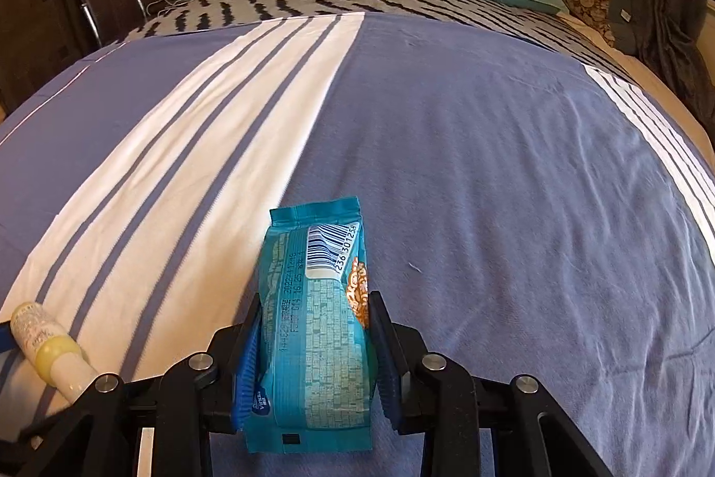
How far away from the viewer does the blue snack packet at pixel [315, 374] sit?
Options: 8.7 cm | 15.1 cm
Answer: 8.7 cm
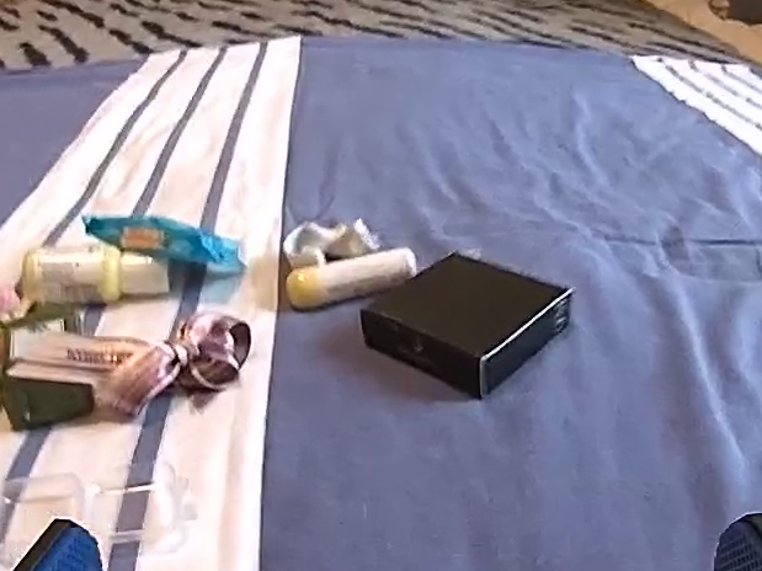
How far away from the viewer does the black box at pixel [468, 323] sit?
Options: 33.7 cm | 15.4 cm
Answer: 33.7 cm
